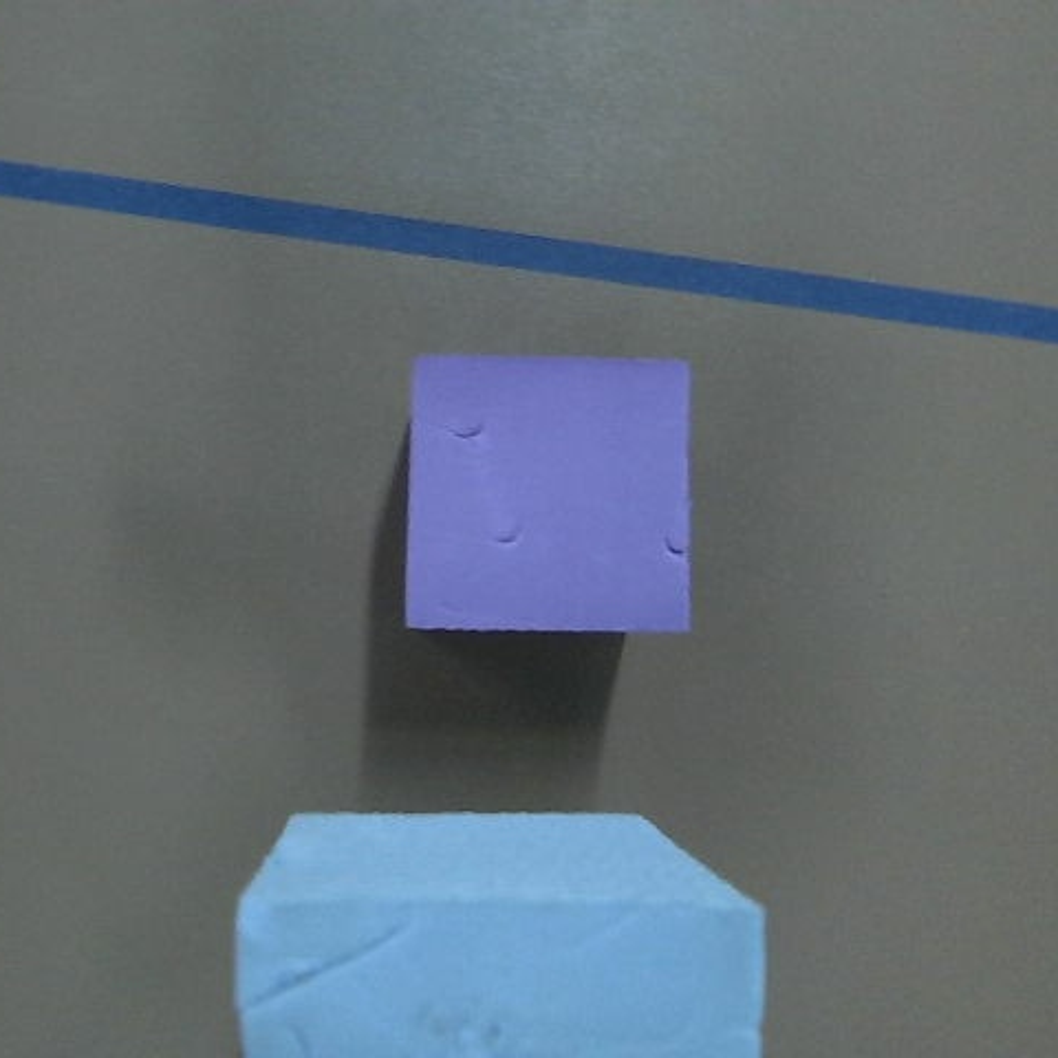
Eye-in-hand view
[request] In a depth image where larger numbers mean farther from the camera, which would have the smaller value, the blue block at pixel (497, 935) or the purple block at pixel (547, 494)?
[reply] the blue block
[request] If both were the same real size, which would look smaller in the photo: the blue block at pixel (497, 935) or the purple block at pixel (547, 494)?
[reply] the purple block
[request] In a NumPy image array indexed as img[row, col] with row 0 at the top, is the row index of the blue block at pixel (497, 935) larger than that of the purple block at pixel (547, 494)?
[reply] yes
